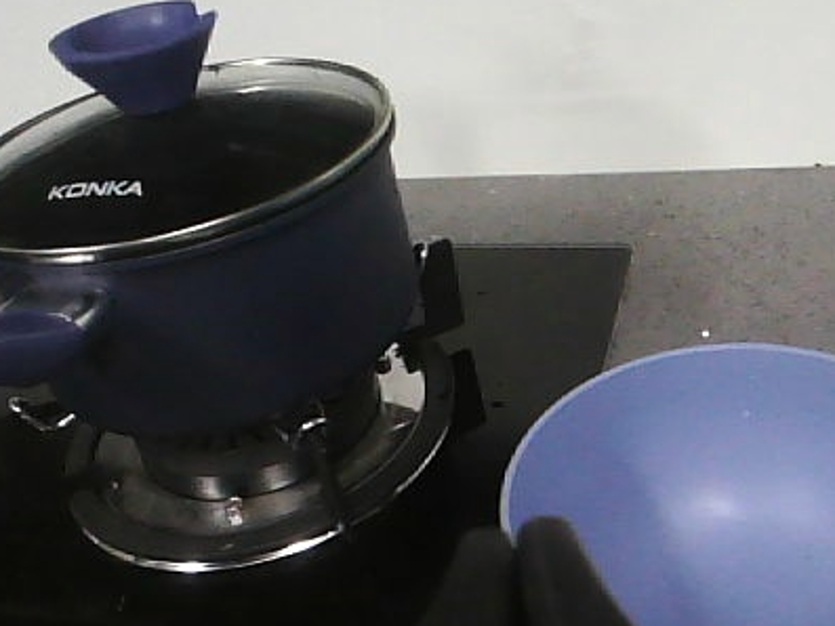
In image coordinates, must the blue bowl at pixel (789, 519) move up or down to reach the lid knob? up
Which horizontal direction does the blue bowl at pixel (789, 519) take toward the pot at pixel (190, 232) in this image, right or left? left
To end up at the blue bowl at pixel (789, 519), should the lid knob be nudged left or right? right
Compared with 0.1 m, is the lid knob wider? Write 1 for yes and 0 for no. 0
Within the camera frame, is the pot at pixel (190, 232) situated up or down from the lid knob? down
